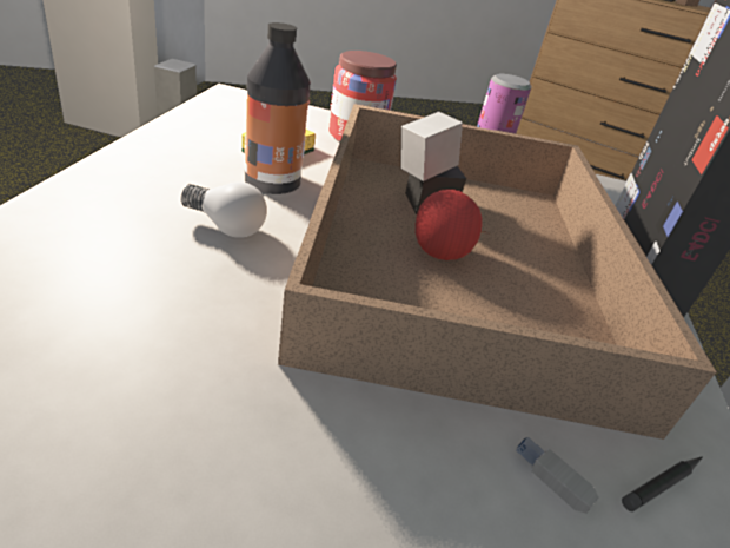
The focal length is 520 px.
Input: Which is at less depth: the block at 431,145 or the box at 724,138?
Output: box
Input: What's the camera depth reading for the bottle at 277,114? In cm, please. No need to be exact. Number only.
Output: 55
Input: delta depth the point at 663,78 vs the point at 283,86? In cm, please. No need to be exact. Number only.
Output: 113
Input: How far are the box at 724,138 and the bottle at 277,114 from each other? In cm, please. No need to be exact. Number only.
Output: 41
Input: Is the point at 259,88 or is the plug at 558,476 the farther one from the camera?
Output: point at 259,88
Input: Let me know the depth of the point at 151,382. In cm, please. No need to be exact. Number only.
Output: 37
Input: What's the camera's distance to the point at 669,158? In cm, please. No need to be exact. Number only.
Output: 54
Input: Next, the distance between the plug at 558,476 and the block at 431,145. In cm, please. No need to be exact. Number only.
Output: 34
